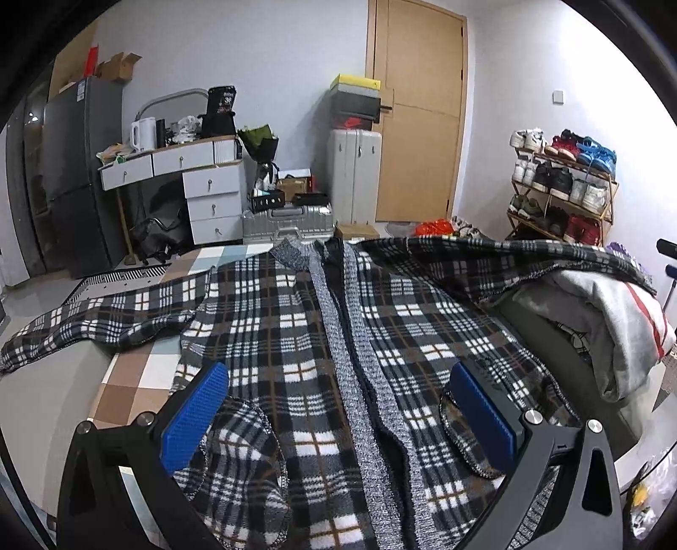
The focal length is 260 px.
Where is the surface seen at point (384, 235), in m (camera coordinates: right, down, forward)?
(0.321, -0.373, 1.813)

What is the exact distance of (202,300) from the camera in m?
0.39

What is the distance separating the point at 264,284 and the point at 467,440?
377 millimetres

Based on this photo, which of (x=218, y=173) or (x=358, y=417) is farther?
(x=218, y=173)

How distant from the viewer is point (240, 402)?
0.24 m

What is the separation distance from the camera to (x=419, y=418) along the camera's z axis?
0.23 meters

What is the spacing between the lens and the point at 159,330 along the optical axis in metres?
0.30

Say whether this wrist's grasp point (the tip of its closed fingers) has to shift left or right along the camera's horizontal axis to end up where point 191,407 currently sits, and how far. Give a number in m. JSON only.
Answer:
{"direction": "left", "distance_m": 0.052}

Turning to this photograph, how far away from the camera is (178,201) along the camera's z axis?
1362 millimetres

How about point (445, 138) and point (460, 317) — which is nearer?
point (460, 317)

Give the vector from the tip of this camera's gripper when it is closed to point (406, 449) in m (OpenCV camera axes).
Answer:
(0.058, 0.106, 0.059)

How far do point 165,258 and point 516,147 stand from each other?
2232 millimetres

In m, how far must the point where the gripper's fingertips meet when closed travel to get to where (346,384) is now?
0.16

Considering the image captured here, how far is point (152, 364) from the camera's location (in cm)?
27.6

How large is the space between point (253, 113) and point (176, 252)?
1052 mm

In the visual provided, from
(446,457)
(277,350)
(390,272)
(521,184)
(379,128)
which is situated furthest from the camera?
(379,128)

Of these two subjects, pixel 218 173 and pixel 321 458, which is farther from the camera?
pixel 218 173

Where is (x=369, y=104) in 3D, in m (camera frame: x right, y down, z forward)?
(0.173, -1.065, 1.233)

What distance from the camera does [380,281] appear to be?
0.42 metres

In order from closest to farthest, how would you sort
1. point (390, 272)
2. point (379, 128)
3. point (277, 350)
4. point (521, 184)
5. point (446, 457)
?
point (446, 457) → point (277, 350) → point (390, 272) → point (521, 184) → point (379, 128)

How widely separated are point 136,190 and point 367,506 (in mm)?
2124

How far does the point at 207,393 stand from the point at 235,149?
58.75 inches

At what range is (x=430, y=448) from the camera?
0.20 metres

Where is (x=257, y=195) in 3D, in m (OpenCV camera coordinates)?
(-0.388, -0.432, 1.125)

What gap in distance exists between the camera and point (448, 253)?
427 millimetres

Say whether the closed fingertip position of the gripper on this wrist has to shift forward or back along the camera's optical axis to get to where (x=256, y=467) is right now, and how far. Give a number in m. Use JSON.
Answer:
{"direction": "forward", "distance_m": 0.042}

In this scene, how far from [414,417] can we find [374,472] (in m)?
0.07
